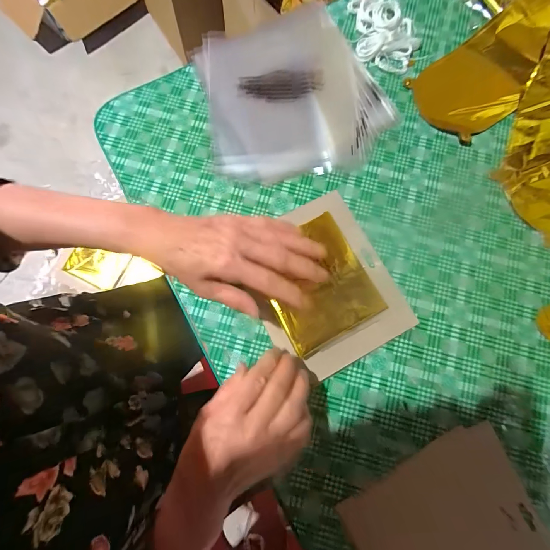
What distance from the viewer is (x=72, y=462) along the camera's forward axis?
0.669ft

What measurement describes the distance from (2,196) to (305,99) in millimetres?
366

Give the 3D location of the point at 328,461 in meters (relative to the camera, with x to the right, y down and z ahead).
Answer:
(0.056, 0.201, 0.334)

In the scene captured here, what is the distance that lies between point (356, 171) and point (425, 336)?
0.733 ft

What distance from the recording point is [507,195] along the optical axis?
1.337ft

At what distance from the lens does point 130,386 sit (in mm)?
335

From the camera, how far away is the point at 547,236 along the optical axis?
0.398 metres

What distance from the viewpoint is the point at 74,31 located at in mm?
1211

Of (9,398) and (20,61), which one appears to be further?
(20,61)

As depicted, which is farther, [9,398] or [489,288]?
[489,288]

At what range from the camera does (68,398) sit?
9.15 inches

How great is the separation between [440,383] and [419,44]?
0.461m

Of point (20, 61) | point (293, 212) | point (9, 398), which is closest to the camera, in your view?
point (9, 398)

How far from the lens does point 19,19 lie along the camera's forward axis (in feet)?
3.718

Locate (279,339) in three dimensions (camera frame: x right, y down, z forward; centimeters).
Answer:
(0.4, 7.5, 35.8)

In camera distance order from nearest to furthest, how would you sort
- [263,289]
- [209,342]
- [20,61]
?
[263,289] < [209,342] < [20,61]

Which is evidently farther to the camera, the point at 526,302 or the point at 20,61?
the point at 20,61

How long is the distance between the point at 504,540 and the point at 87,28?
1.903 metres

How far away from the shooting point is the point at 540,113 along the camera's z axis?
427 mm

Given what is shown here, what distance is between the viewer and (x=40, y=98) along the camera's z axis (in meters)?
1.259

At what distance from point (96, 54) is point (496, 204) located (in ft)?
5.014

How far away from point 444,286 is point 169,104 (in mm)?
431

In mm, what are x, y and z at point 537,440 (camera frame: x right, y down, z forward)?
(286, 181, 351)
